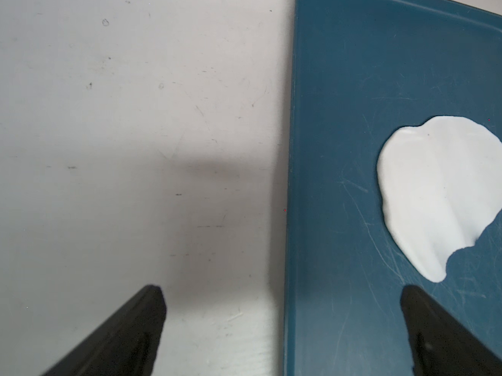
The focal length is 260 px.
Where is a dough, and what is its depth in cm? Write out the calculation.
Pixel: (445, 170)
Endpoints: (385, 142), (485, 228)
Size in the image = √((485 − 385)² + (228 − 142)²) = 132 px
True size ≈ 10.0 cm
Depth = focal length × true size ÷ size in the image = 260 × 10.0 ÷ 132 = 19.7 cm
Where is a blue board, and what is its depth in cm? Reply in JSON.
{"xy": [401, 56], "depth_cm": 23.5}
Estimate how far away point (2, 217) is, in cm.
14.0
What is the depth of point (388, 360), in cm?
16.0
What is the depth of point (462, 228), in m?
0.196
